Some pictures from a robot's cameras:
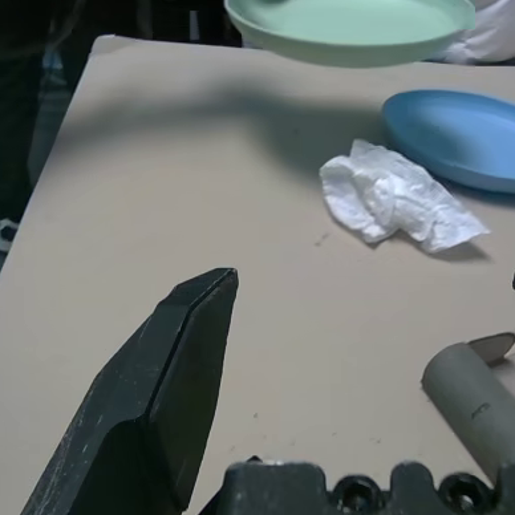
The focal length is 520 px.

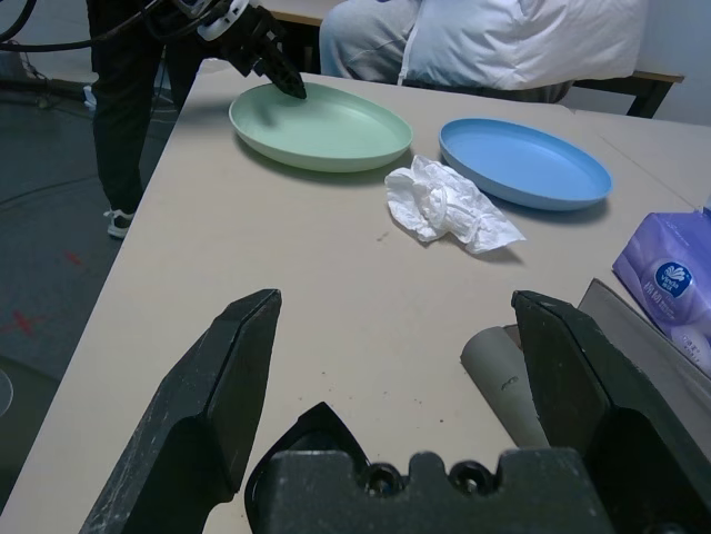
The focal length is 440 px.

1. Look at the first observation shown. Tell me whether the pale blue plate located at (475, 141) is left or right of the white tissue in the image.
right
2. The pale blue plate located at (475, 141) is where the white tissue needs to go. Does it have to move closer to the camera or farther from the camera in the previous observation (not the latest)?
farther
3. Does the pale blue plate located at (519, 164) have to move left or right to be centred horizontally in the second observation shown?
left
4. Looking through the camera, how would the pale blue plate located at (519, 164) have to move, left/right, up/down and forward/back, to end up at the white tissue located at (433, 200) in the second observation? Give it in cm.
12.7 centimeters to the left / 6.6 centimeters down / 15.3 centimeters back
